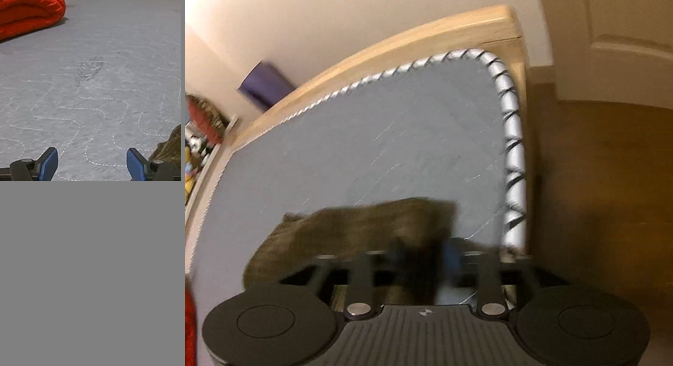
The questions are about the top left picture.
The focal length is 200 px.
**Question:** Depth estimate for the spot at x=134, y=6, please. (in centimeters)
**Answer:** 101.8 cm

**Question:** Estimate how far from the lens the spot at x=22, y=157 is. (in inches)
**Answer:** 12.8 in

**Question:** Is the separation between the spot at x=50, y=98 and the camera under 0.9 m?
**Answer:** yes

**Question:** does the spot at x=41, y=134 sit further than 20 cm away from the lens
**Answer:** yes

